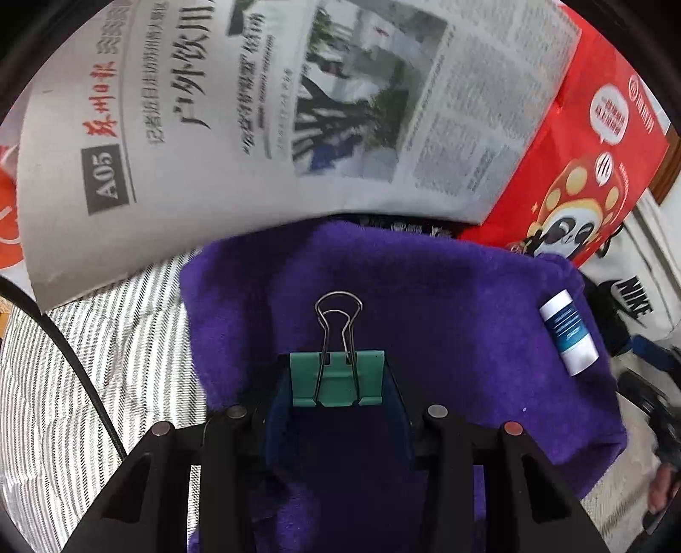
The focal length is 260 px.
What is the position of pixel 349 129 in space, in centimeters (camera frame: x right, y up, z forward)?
(0.6, 7.7, 10.3)

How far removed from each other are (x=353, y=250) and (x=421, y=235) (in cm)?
5.0

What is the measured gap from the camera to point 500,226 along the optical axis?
17.7cm

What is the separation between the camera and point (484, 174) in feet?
0.445

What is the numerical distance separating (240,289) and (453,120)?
0.142m

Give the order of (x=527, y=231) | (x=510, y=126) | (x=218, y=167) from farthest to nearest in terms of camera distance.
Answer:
(x=527, y=231) > (x=510, y=126) > (x=218, y=167)

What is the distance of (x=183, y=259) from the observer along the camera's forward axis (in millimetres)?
163

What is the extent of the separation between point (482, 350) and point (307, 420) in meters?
0.128

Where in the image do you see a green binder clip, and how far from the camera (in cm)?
[336, 377], 11.2 cm

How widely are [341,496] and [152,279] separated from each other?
0.583 ft

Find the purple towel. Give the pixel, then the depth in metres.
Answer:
[424, 306], 0.170 metres

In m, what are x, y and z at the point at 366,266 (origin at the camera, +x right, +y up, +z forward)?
(0.018, 0.017, 0.159)

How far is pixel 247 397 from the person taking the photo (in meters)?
0.084

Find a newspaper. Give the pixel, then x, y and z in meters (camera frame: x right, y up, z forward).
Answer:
[298, 105], at (-0.016, 0.081, 0.089)

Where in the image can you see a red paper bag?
[595,170]

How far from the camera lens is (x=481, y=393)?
0.476 feet

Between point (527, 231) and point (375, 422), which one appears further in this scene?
point (527, 231)

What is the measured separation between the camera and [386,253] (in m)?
0.158

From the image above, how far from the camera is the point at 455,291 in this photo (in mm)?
181

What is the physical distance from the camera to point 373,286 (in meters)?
0.164

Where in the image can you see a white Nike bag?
(637, 298)

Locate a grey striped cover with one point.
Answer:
(107, 360)

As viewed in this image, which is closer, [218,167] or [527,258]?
[218,167]
